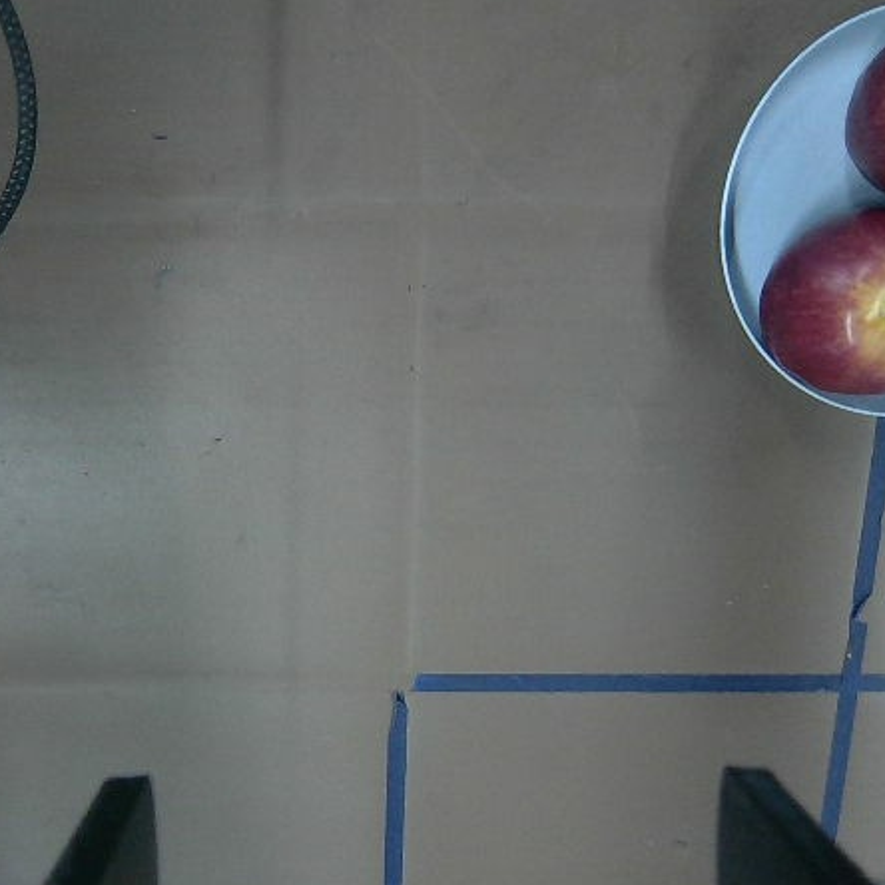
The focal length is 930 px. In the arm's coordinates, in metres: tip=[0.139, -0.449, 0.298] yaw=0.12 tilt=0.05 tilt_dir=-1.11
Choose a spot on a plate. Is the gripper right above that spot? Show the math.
Plate: at (794, 180)
Where the gripper would land: (380, 486)
Offset right in the picture ~ 0.193 m
Offset up in the picture ~ 0.139 m
Picture right, in the arm's axes = (cos(yaw), sin(yaw)) = (cos(0.12), sin(0.12)) = (0.993, 0.120)
Picture up, in the arm's axes = (-sin(yaw), cos(yaw)) = (-0.120, 0.993)
Move = offset right * picture right + offset up * picture up = 0.193 * (0.993, 0.120) + 0.139 * (-0.120, 0.993) = (0.175, 0.161) m
Target = tip + move = (0.139, -0.449) + (0.175, 0.161) = (0.314, -0.288) m
Distance to move = sqrt(0.175**2 + 0.161**2) = 0.238 m
Lined up (within 0.02 m)? 0.238 >= 0.02, so no
